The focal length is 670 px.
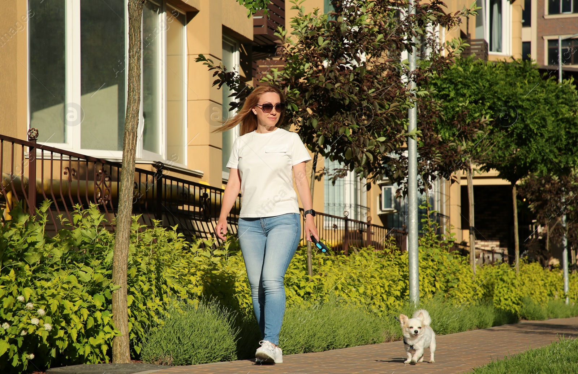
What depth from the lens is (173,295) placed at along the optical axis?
20.4 feet

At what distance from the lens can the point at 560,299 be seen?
1995 centimetres

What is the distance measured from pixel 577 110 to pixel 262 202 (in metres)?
15.1

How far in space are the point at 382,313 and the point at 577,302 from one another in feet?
47.2

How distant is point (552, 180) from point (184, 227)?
56.9 ft

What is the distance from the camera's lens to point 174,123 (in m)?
12.0

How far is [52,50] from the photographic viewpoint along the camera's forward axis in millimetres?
9703

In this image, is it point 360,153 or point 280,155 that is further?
point 360,153

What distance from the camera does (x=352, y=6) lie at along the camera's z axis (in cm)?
907

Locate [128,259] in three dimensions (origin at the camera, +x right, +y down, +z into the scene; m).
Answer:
(-1.35, 0.61, 5.64)

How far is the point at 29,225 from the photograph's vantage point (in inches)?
214

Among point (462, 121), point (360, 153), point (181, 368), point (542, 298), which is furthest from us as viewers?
point (542, 298)

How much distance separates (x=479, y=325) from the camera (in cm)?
1149

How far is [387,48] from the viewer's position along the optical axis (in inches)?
374

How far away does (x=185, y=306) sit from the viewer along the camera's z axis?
6141mm

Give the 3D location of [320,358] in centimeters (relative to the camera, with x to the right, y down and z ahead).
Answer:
(28, 154, 604)

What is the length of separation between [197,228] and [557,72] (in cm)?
2871

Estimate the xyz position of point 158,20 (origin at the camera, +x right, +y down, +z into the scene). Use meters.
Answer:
(-2.25, -2.87, 11.55)

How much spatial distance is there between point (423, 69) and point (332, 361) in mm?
5608

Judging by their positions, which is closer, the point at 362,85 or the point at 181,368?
the point at 181,368

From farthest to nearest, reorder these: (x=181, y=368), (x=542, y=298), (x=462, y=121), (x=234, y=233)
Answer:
(x=542, y=298) → (x=462, y=121) → (x=234, y=233) → (x=181, y=368)

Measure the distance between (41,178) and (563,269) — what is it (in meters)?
18.9

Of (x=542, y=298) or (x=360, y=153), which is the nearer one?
(x=360, y=153)
